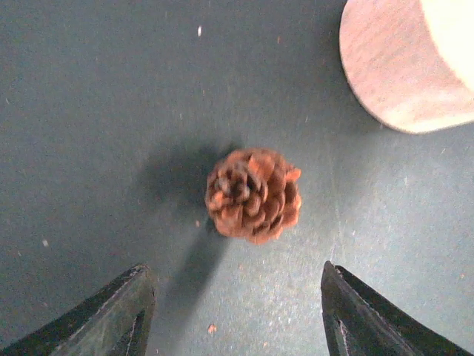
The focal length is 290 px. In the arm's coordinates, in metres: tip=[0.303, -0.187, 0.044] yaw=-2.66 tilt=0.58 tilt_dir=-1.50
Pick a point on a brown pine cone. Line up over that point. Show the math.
Brown pine cone: pixel (252, 196)
Spot straight below the gripper: (218, 259)
Offset right in the image ≈ 0.004 m
Offset up in the image ≈ 0.027 m
Image right, in the arm's axes = (cos(yaw), sin(yaw)) = (cos(-2.66), sin(-2.66)) = (-0.886, -0.463)
Image up, in the arm's axes = (-sin(yaw), cos(yaw)) = (0.463, -0.886)
Move = offset right × image right + offset up × image up = 0.004 × (-0.886, -0.463) + 0.027 × (0.463, -0.886) = (0.009, -0.026) m
Target = tip + move = (0.303, -0.187) + (0.009, -0.026) = (0.312, -0.213) m
Distance to move = √(0.009² + (-0.026)²) = 0.028 m
Lined up before moving (within 0.02 m)? 0.028 ≥ 0.02, so no
